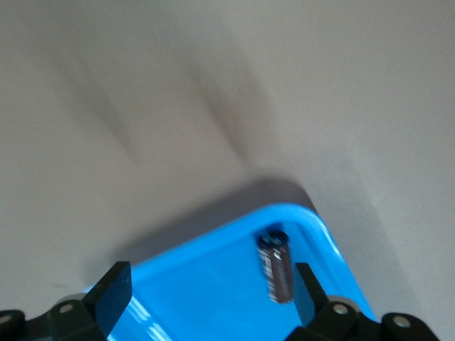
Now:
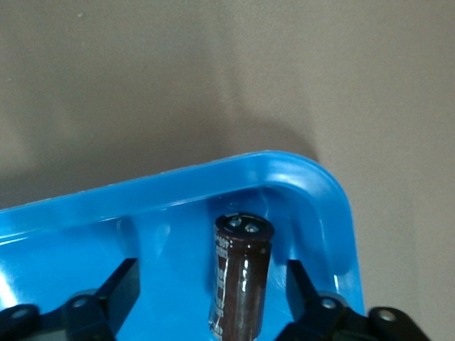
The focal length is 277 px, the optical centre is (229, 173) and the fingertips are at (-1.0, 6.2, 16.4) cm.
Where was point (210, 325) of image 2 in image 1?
[269, 296]
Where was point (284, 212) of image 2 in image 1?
[293, 226]
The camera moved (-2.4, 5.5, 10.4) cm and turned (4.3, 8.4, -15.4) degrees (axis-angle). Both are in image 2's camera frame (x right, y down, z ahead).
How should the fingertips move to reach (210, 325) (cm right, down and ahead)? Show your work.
In image 1: (269, 296)
Lens distortion: small
Corrected for the turn = (269, 296) rotated by (-4.3, -8.4, 15.4) degrees = (191, 322)
Disparity in x = 191 - 210 = -19 px
Pixels from centre = 191 - 229 = -38 px
Depth = (focal length * move right - pixels from centre * move ahead) / disparity = (277 * (-2.4) - (-38) * 10.4) / (-19) = (-664.8 - (-395.2)) / (-19) = -269.6 / (-19) = 14.2 cm
Right of the camera = (x - centre x) * depth / focal length = (210 - 229) * 14.2 / 277 = -1.0 cm
Down from the camera = (y - centre y) * depth / focal length = (325 - 173) * 14.2 / 277 = 7.8 cm
Offset = (right, down, depth) - fingertips = (-1.0, 7.8, 14.2) - (-1.0, 6.2, 16.4) = (0.0, 1.6, -2.2) cm
Would closing now pinch that exact spot? maybe
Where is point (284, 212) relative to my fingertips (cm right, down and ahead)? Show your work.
In image 1: (293, 226)
Lens distortion: small
Corrected for the turn = (293, 226) rotated by (-4.3, -8.4, 15.4) degrees = (234, 256)
Disparity in x = 234 - 284 = -50 px
Pixels from centre = 234 - 229 = 5 px
Depth = (focal length * move right - pixels from centre * move ahead) / disparity = (277 * (-2.4) - 5 * 10.4) / (-50) = (-664.8 - 52) / (-50) = -716.8 / (-50) = 14.3 cm
Right of the camera = (x - centre x) * depth / focal length = (284 - 229) * 14.3 / 277 = 2.8 cm
Down from the camera = (y - centre y) * depth / focal length = (212 - 173) * 14.3 / 277 = 2.0 cm
Offset = (right, down, depth) - fingertips = (2.8, 2.0, 14.3) - (-1.0, 6.2, 16.4) = (3.8, -4.2, -2.1) cm
Would closing now pinch that exact spot? no
